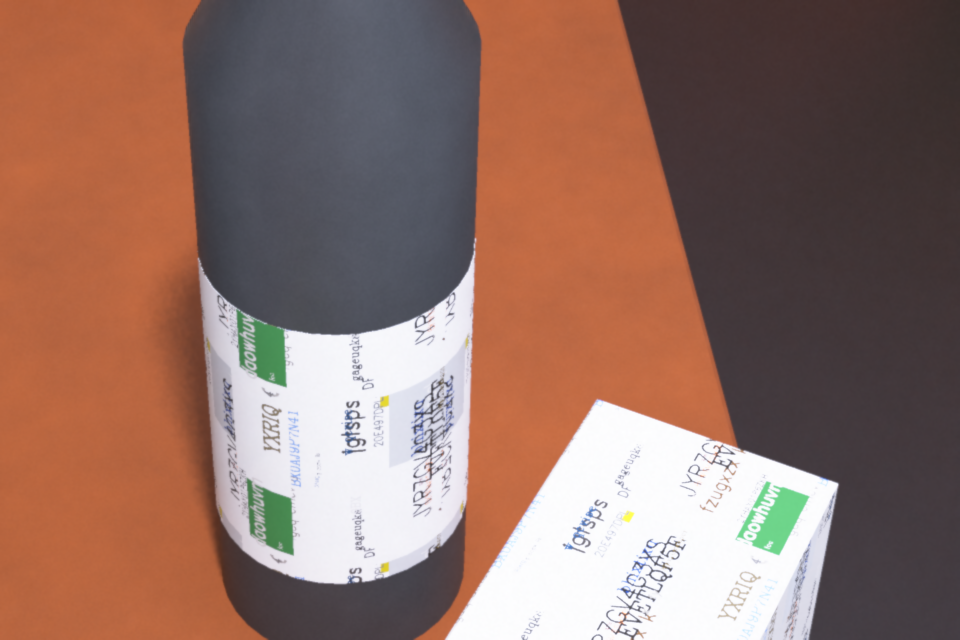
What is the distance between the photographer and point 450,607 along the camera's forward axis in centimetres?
83.0

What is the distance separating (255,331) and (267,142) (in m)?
0.077

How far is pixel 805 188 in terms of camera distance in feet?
6.526

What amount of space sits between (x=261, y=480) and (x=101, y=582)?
0.106 metres

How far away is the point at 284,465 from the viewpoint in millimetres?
749

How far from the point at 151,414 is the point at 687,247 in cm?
107.9

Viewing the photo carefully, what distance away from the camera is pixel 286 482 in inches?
29.70

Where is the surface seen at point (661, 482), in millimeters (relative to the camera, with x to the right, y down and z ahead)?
(45, 40, 572)

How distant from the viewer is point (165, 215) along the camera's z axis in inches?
38.68

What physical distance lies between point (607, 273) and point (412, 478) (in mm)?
227

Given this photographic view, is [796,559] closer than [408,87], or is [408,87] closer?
[796,559]

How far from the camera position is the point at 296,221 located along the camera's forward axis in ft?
2.219

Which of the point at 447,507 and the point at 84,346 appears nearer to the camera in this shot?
the point at 447,507

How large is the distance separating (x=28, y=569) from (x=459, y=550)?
15.7 centimetres

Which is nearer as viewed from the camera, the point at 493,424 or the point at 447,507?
the point at 447,507

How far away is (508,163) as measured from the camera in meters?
1.014

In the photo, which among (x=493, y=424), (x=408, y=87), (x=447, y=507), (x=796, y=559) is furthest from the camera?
(x=493, y=424)

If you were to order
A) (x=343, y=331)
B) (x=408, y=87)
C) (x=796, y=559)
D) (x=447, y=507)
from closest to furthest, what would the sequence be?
(x=796, y=559), (x=408, y=87), (x=343, y=331), (x=447, y=507)

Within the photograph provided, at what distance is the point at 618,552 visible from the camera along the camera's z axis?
0.554 metres

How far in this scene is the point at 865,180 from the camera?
199.9 centimetres

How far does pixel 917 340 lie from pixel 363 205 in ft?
4.076

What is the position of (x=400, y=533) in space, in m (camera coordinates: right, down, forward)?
(-0.027, 0.071, 0.776)

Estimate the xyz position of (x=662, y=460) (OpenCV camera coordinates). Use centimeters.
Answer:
(4.5, 3.5, 57.7)
